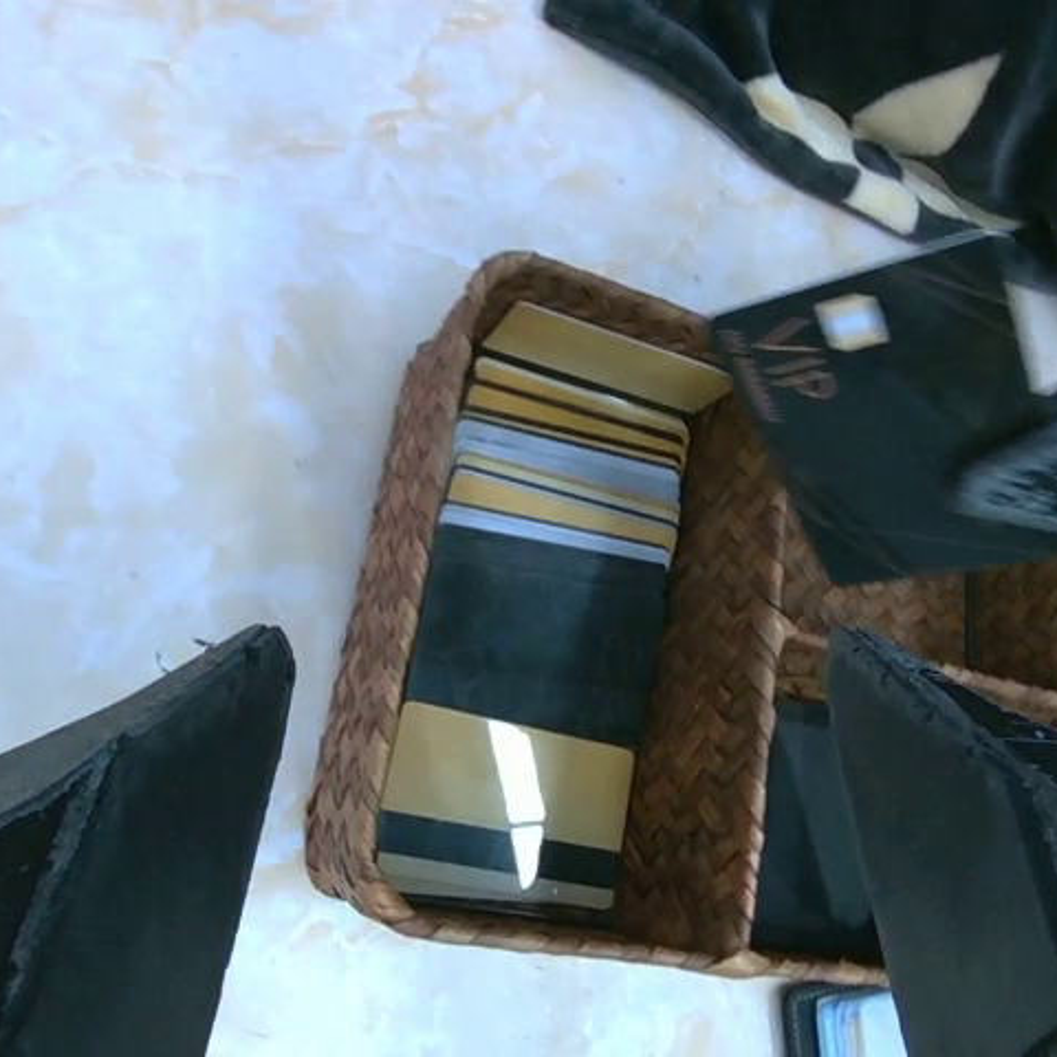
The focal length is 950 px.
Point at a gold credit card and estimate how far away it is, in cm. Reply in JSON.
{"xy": [542, 340], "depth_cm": 32.3}
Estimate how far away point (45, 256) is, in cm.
30.6
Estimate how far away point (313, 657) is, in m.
0.308
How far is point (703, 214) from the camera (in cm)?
41.4
